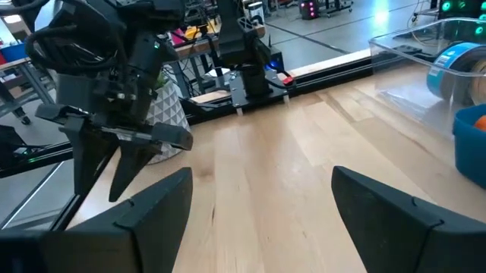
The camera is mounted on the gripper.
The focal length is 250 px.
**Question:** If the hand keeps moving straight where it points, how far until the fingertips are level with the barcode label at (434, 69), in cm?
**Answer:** 20.5 cm

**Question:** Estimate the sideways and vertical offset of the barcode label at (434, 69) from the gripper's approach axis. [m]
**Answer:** 0.219 m to the right / 0.027 m up

